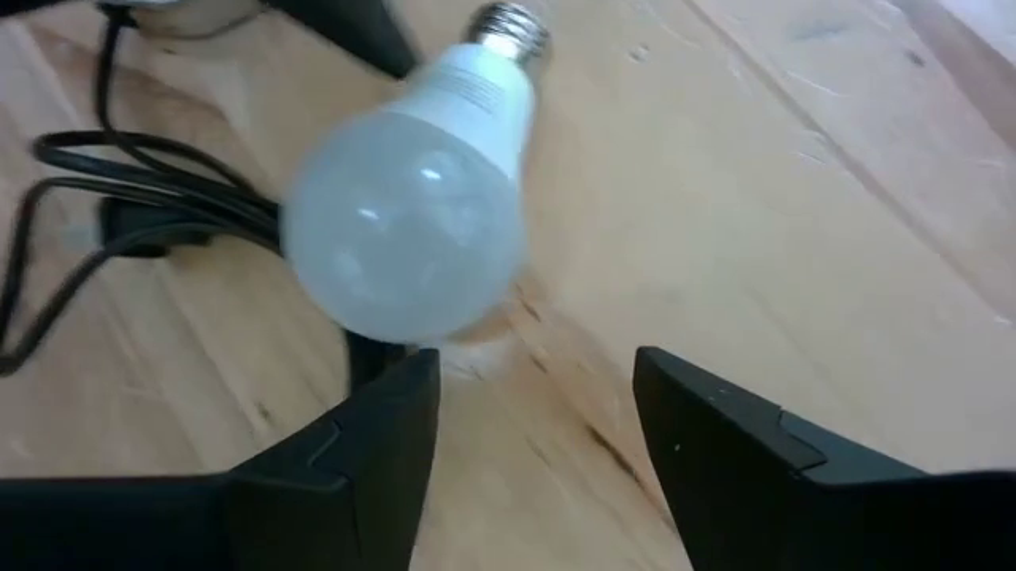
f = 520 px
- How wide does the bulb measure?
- 46mm
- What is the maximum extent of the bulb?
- 71mm
